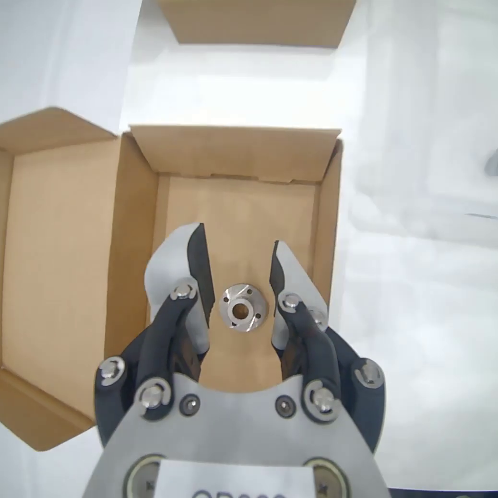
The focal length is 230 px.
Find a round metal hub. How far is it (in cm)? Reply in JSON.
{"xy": [242, 302], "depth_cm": 25.9}
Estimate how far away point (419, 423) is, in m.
0.240
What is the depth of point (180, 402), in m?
0.062
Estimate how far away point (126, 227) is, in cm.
24.1
